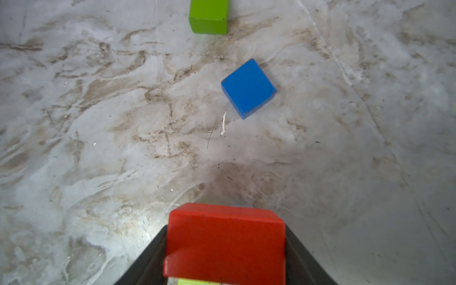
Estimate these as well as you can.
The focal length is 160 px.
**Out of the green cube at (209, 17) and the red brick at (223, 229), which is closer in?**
The red brick

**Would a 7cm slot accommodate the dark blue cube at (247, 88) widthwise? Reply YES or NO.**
YES

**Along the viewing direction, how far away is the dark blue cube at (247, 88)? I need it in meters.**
Approx. 0.12m

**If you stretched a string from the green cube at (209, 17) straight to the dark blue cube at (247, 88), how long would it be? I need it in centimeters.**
Approx. 6cm

